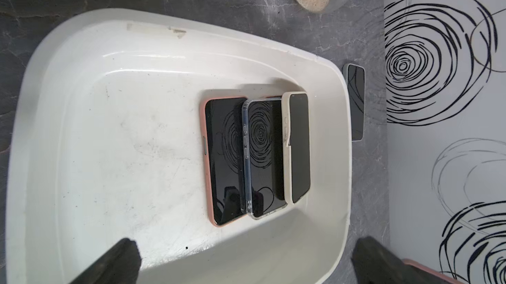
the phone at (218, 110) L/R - left
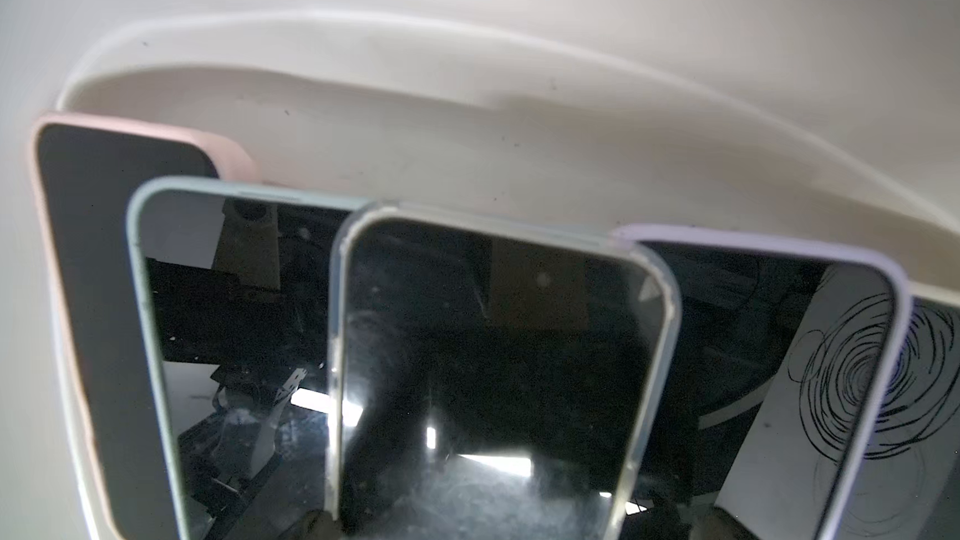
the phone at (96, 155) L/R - left
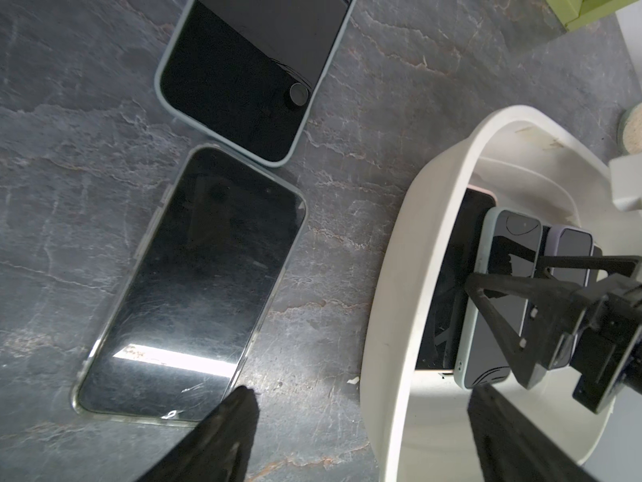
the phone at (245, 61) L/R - left
